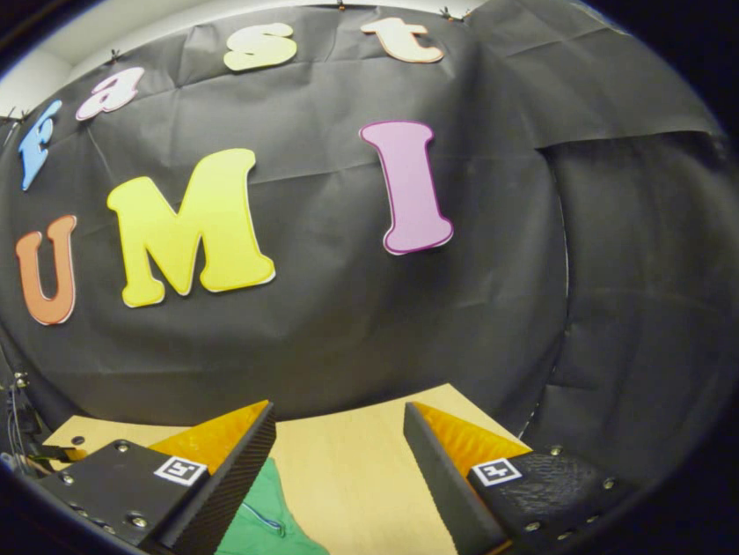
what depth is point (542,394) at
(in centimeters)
about 70.3 cm

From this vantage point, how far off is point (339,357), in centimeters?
about 55.1 cm

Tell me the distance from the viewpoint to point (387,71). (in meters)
about 0.553 m

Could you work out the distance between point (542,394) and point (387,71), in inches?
about 45.1 in

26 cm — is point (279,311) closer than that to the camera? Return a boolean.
false

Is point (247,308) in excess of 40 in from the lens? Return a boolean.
false

